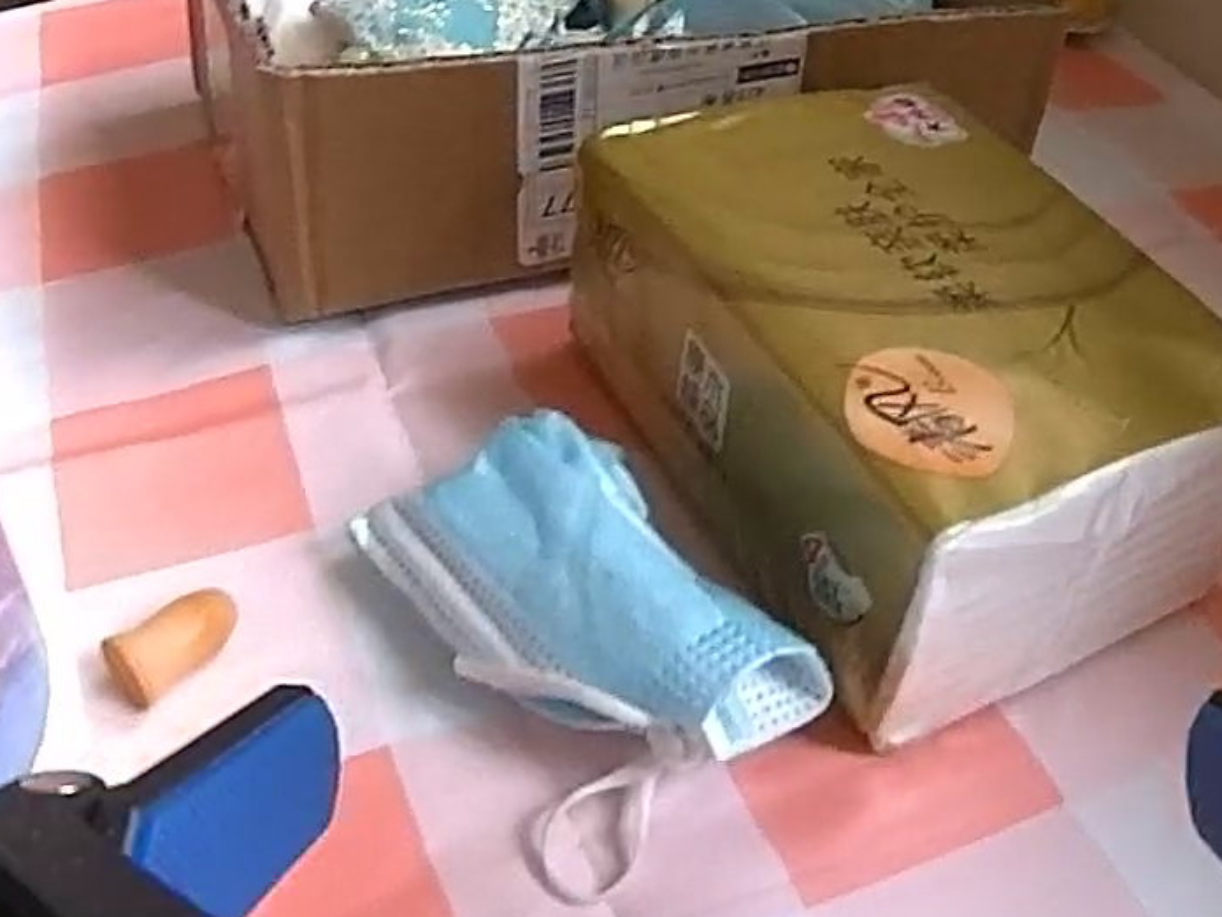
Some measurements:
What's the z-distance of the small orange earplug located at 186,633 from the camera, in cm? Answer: 22.1 cm
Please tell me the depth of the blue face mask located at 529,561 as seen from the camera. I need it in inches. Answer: 8.7 in
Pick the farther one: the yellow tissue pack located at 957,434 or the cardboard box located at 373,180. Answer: The cardboard box
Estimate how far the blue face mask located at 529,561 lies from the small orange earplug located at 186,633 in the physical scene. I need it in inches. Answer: 2.6 in
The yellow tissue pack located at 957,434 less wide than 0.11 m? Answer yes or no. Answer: No
